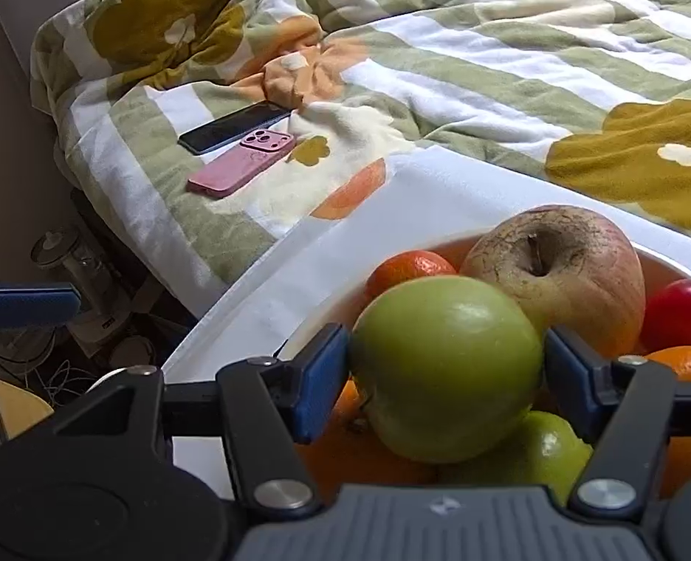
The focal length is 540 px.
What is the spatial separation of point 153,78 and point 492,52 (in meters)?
0.543

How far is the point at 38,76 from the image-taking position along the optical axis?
2.787 feet

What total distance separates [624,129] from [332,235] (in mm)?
465

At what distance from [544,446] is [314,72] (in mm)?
769

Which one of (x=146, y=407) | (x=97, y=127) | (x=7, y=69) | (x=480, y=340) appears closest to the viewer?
(x=146, y=407)

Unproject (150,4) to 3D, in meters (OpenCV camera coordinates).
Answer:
(-0.328, -0.419, 0.760)

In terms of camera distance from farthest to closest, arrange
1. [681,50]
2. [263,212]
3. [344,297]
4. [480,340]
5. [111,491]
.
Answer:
[681,50] > [263,212] > [344,297] > [480,340] > [111,491]

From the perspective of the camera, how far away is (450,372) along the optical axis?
0.119 metres

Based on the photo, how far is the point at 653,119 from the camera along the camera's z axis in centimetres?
57.1

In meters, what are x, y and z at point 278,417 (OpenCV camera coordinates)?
(-0.011, 0.021, 0.083)

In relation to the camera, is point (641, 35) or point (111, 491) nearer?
point (111, 491)

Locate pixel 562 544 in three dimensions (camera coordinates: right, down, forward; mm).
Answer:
(21, 29, 50)

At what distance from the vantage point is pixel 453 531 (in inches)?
2.17

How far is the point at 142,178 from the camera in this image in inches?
27.51

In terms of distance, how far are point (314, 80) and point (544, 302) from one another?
70.9 cm

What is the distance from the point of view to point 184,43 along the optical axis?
32.70 inches

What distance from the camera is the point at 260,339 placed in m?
0.269

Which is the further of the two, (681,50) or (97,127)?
(97,127)

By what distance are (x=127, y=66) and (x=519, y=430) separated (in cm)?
88.3

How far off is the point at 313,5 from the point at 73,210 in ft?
2.371

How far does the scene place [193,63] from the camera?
82.1 centimetres

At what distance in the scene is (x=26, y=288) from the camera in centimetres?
18.1

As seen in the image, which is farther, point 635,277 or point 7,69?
point 7,69
